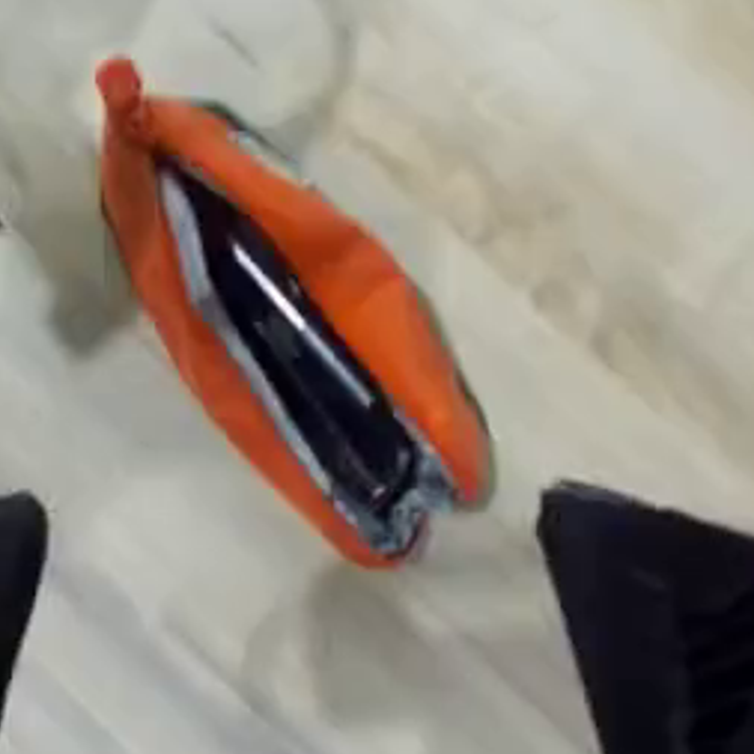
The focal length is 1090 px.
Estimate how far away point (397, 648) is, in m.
0.505
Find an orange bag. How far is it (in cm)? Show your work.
Location: (284, 305)
Opposite edges: (99, 84), (438, 507)
Size in the image = √((438 − 99)² + (507 − 84)²) = 542 px
Actual size ≈ 23.0 cm
Distance from the camera = focal length × actual size / size in the image = 1090 × 23.0 / 542 = 46.3 cm
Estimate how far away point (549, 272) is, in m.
0.499
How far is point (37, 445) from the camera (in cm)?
52.8
